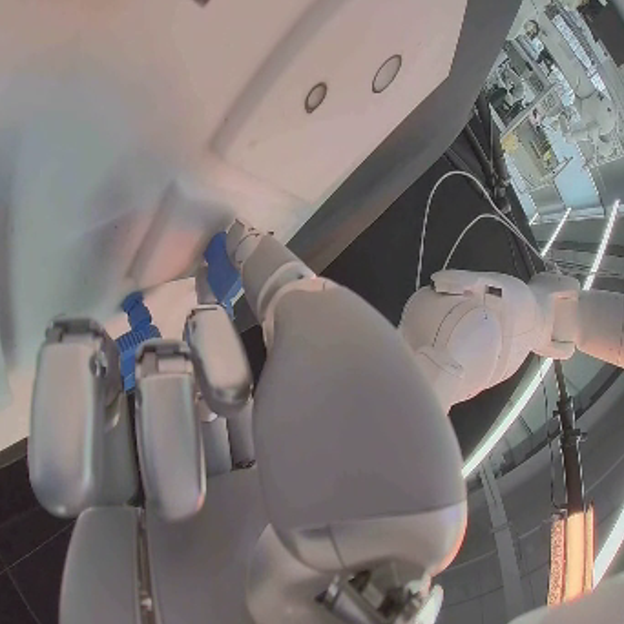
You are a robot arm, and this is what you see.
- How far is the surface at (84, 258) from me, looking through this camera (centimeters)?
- Its depth is about 6.8 cm.
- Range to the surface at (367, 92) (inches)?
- It's roughly 4.5 in from the lens.
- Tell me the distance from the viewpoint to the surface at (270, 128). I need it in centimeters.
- Close to 9.1 cm.
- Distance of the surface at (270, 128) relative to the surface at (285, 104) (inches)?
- Roughly 0.4 in.
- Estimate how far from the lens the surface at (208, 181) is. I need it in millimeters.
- That's 96 mm.
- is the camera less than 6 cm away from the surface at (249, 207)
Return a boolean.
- false
